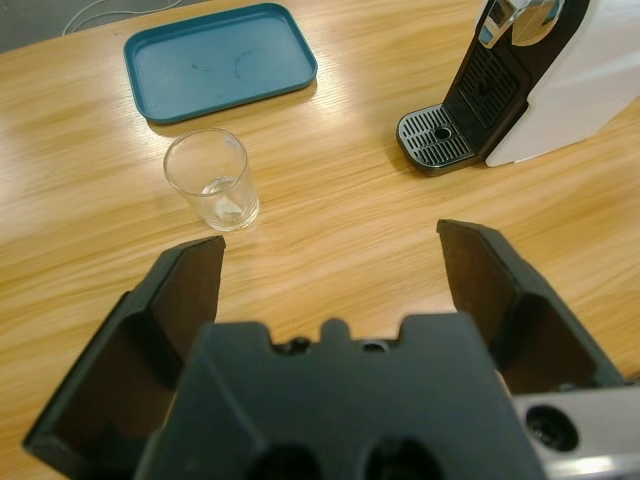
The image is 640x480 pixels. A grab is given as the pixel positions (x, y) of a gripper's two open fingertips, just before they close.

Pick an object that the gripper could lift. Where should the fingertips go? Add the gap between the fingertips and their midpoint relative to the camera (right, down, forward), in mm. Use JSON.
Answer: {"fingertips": [[170, 195], [255, 158]], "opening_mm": 90, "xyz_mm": [-112, -82, 294]}

